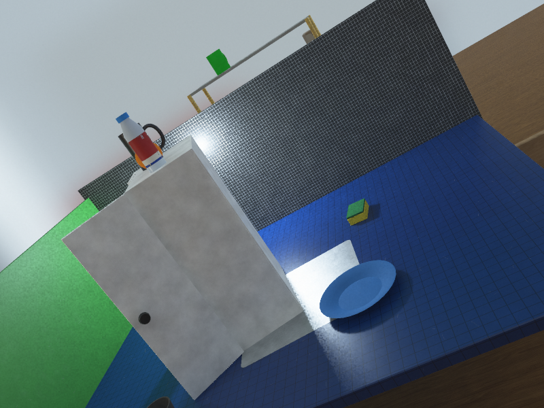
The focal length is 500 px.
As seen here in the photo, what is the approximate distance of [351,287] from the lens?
1.252 meters

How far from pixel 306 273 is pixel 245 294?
0.890 ft

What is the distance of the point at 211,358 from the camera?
4.083 ft

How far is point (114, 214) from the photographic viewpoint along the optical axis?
3.730 ft

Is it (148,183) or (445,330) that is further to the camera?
(148,183)

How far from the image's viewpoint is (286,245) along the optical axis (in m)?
1.744

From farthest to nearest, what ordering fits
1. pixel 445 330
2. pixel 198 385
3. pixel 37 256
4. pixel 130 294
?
1. pixel 37 256
2. pixel 198 385
3. pixel 130 294
4. pixel 445 330

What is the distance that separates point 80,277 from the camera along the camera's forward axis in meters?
1.800

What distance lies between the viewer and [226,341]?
126.3cm

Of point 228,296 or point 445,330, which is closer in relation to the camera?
point 445,330

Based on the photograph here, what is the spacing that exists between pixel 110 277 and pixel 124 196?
18.4 centimetres

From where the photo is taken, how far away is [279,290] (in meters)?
1.274

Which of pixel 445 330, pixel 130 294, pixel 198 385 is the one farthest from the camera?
pixel 198 385

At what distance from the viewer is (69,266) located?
1.778 m

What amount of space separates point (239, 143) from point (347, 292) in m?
0.858

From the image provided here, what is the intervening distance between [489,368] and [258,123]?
1.140 meters

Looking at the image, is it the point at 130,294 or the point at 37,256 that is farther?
the point at 37,256

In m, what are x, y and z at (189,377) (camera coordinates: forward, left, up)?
(1.217, 0.200, -0.419)

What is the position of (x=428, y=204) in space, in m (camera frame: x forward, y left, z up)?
(1.411, -0.439, -0.001)

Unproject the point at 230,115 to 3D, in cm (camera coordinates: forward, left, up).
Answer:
(186.8, 15.3, 33.0)

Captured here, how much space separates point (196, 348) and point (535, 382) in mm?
990

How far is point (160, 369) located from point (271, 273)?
1.647 ft

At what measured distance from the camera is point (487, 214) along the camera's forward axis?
119.8 centimetres
